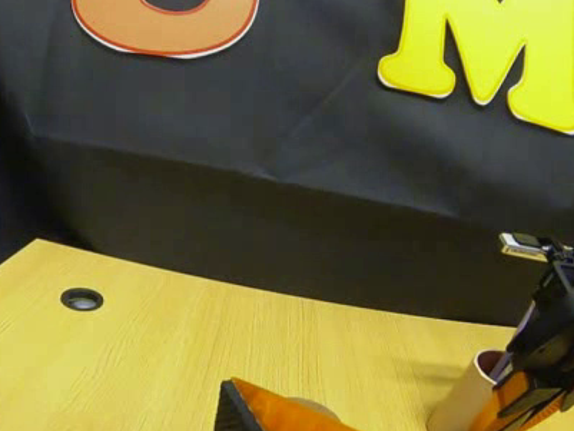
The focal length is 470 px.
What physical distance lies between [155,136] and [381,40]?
1.196 ft

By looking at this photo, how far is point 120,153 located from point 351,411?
489mm

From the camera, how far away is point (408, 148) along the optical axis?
0.646 metres

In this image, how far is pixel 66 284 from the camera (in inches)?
21.68

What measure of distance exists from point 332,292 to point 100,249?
37.6 cm

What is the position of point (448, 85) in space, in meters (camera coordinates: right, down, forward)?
(0.250, -0.203, 0.620)

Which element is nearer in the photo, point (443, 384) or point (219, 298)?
point (443, 384)

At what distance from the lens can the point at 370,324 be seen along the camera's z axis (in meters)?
0.675

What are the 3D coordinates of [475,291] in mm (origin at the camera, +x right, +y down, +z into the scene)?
(333, 140, 730)

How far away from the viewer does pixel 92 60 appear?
58.4 centimetres

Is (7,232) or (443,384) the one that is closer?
(443,384)

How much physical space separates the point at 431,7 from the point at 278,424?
659mm

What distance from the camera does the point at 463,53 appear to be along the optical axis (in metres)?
0.607

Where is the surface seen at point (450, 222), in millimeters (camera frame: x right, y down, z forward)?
(256, 13, 678)

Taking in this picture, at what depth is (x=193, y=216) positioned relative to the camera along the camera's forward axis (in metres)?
0.657

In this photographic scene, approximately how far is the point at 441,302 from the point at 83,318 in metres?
0.560

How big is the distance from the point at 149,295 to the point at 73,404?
251mm

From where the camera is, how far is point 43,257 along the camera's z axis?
0.602m

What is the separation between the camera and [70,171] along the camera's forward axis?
2.030ft

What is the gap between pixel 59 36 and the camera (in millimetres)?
568
